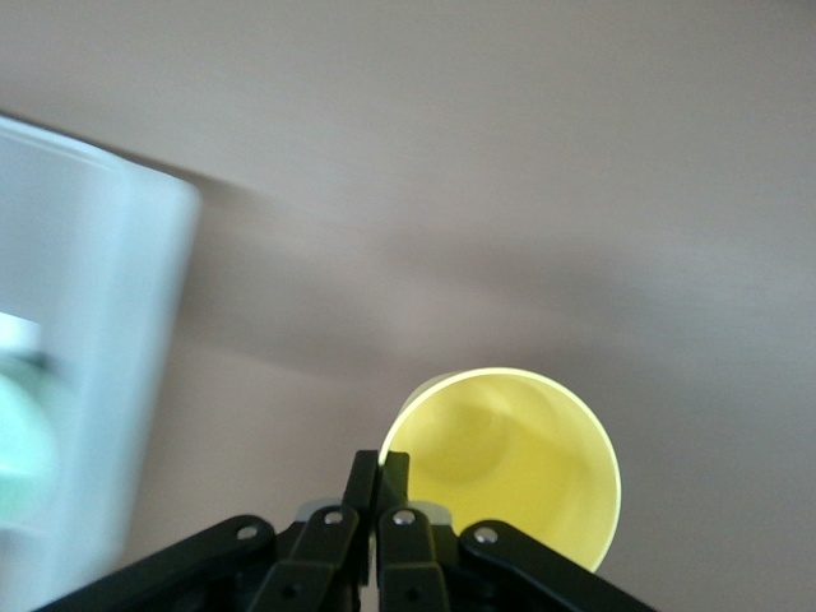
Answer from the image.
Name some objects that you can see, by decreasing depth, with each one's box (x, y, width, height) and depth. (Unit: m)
- light green cup: [0, 358, 57, 169], 0.365 m
- clear plastic bin: [0, 117, 198, 495], 0.342 m

